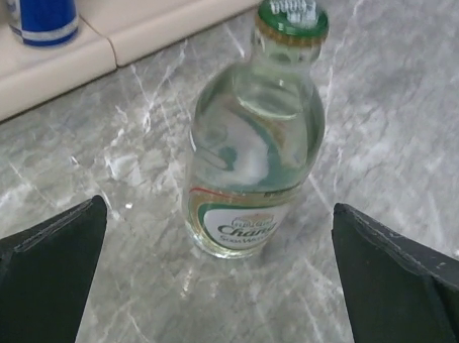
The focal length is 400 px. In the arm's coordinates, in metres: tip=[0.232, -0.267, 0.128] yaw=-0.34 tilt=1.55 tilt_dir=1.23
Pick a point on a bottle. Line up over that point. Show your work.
Bottle: at (258, 125)
Going straight down, the gripper lands at: (191, 309)
Offset right in the image ~ 0.015 m
Offset up in the image ~ 0.038 m
Image right, in the arm's axes = (cos(yaw), sin(yaw)) = (cos(-0.34), sin(-0.34)) = (0.943, -0.333)
Image up, in the arm's axes = (-sin(yaw), cos(yaw)) = (0.333, 0.943)
Move = offset right * image right + offset up * image up = 0.015 * (0.943, -0.333) + 0.038 * (0.333, 0.943) = (0.027, 0.031) m
Goal = tip + move = (0.232, -0.267) + (0.027, 0.031) = (0.259, -0.236) m
Distance to move = sqrt(0.027**2 + 0.031**2) = 0.041 m
Lined up to begin with (within 0.02 m)? 0.041 >= 0.02, so no
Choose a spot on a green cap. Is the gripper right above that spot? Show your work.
Green cap: at (291, 19)
Going straight down, the gripper lands at: (191, 309)
Offset right in the image ~ 0.017 m
Offset up in the image ~ 0.047 m
Image right, in the arm's axes = (cos(yaw), sin(yaw)) = (cos(-0.34), sin(-0.34)) = (0.943, -0.333)
Image up, in the arm's axes = (-sin(yaw), cos(yaw)) = (0.333, 0.943)
Move = offset right * image right + offset up * image up = 0.017 * (0.943, -0.333) + 0.047 * (0.333, 0.943) = (0.032, 0.039) m
Goal = tip + move = (0.232, -0.267) + (0.032, 0.039) = (0.264, -0.228) m
Distance to move = sqrt(0.032**2 + 0.039**2) = 0.050 m
Lined up (within 0.02 m)? 0.050 >= 0.02, so no
